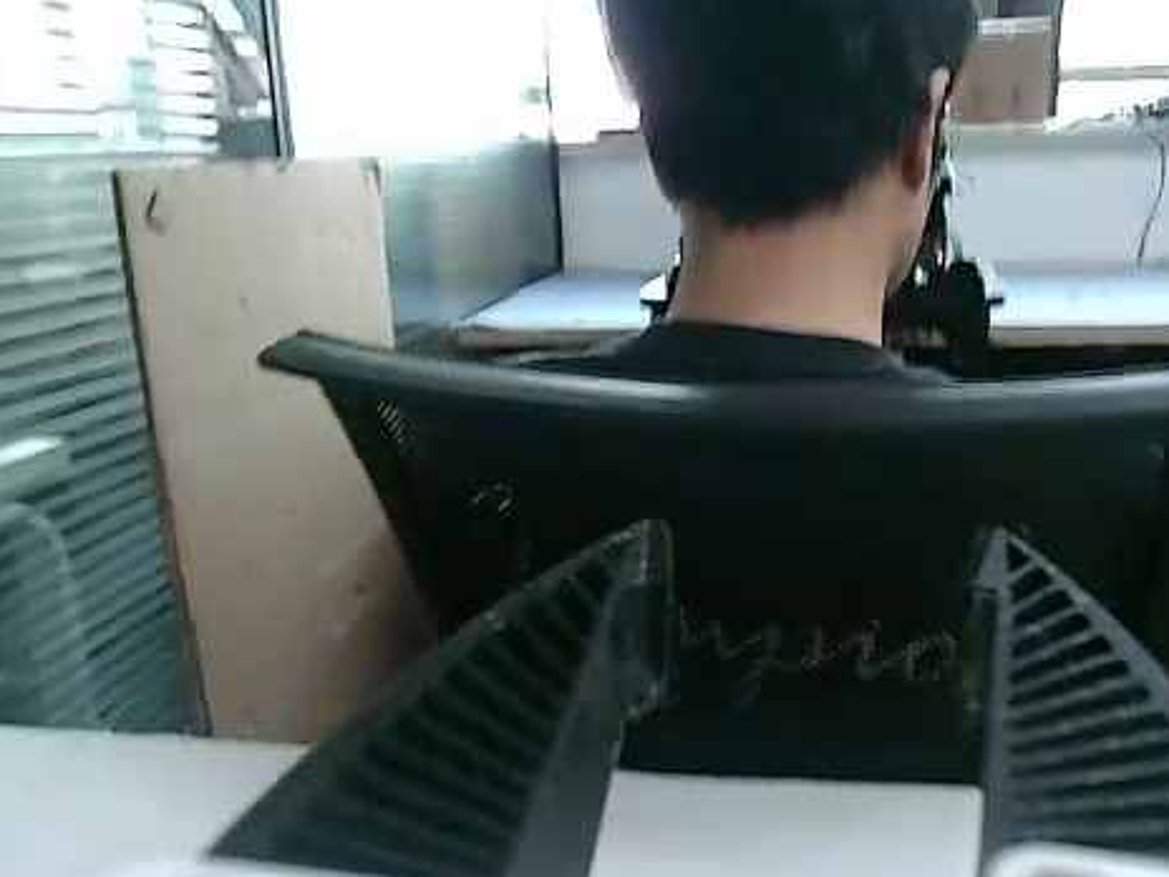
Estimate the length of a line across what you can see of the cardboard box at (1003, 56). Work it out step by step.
True size ≈ 17.5 cm
Endpoints: (1003, 18), (1003, 122)
Size in the image = 122 - 18 = 104 px
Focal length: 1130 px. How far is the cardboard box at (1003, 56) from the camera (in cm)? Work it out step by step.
Distance from the camera = focal length · true size / size in the image = 1130 · 17.5 / 104 = 190.1 cm
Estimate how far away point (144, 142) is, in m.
1.067
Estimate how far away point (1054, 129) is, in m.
2.034
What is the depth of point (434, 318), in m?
1.632
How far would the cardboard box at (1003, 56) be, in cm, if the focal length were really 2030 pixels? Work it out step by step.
Distance from the camera = focal length · true size / size in the image = 2030 · 17.5 / 104 = 341.6 cm
